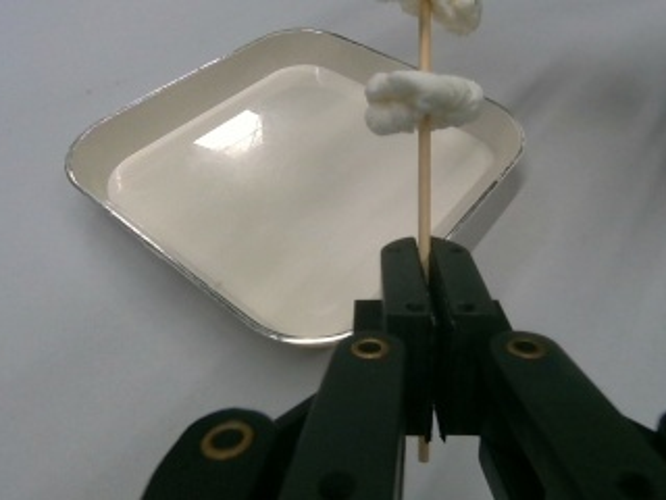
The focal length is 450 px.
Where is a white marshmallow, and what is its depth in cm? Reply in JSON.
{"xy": [408, 94], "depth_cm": 10.8}
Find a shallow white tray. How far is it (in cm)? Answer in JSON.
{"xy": [238, 165], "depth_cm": 20.2}
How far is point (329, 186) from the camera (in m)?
0.196
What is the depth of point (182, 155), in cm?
20.5
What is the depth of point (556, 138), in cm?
22.7
